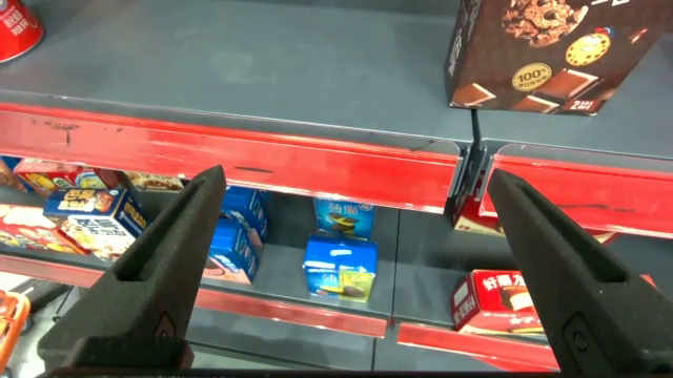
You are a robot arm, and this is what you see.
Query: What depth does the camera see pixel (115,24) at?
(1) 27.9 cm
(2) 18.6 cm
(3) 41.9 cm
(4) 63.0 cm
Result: (1) 27.9 cm
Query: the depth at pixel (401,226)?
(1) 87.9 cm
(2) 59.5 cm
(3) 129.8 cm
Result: (2) 59.5 cm
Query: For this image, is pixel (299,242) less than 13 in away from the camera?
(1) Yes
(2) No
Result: (2) No
